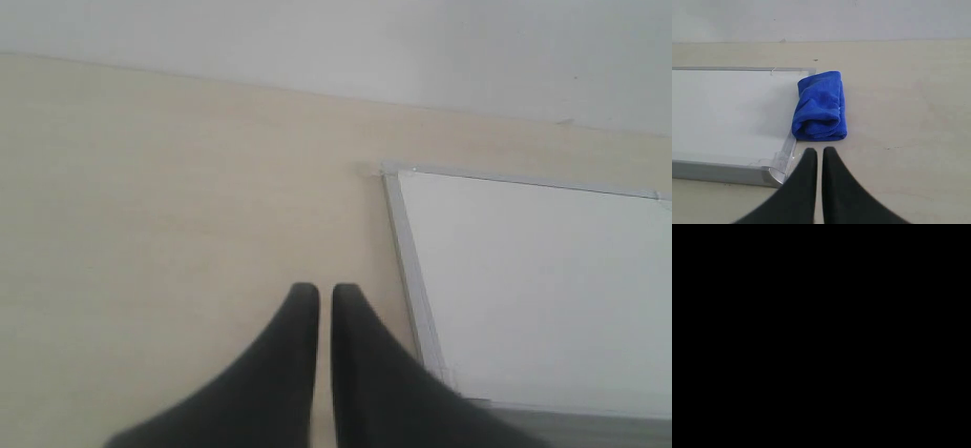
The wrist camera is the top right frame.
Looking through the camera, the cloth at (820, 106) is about 0.37 meters away.
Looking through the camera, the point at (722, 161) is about 0.33 meters away.
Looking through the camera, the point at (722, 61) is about 0.61 meters away.
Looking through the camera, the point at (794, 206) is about 0.07 meters away.
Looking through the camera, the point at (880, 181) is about 0.29 meters away.
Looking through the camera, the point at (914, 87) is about 0.45 meters away.
